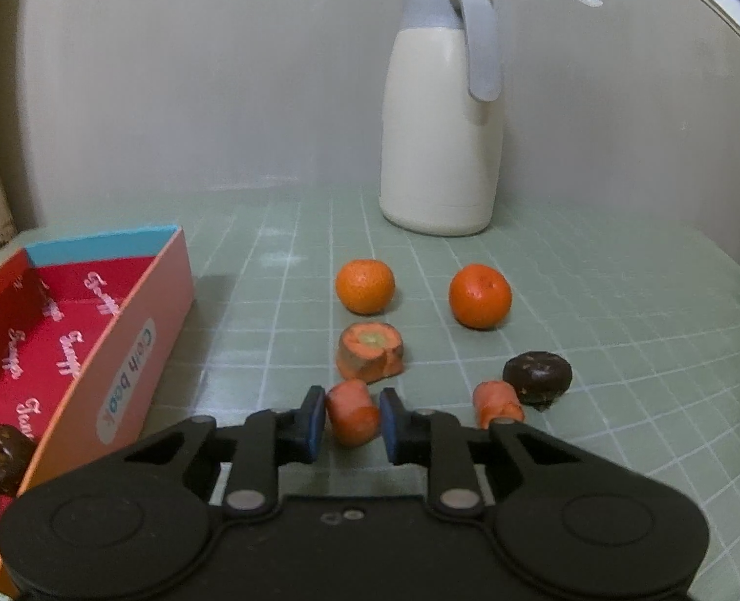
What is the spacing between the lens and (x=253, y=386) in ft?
0.581

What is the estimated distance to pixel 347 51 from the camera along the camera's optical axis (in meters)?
0.369

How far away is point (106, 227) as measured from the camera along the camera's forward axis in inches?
15.28

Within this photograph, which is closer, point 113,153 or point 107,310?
point 107,310

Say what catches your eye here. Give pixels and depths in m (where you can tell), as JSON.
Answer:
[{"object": "dark wrinkled fruit", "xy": [2, 458]}, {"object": "green grid mat", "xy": [606, 320], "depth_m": 0.239}, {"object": "thick carrot slice", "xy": [371, 351], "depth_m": 0.172}, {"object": "box", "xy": [134, 349], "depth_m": 0.142}, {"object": "smooth cream jug", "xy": [438, 124], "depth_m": 0.291}, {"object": "short carrot stub", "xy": [352, 418], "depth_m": 0.140}]

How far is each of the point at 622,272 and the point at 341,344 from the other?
311 mm

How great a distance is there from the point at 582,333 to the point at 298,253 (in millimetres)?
238

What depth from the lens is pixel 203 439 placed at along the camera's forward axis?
0.078m

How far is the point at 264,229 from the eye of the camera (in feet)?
1.175

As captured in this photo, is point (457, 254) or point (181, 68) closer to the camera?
point (457, 254)

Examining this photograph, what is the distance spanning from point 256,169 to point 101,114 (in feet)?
0.864

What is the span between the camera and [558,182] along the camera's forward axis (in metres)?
0.473

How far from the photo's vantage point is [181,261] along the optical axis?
20.9 cm

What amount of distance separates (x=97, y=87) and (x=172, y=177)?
19.8 cm

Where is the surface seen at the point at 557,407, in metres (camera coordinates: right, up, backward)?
(0.100, -0.056, -0.169)

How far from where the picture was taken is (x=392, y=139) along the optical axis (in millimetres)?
324

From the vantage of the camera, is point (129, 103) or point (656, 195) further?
point (656, 195)

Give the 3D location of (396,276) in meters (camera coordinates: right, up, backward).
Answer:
(0.021, 0.019, -0.281)
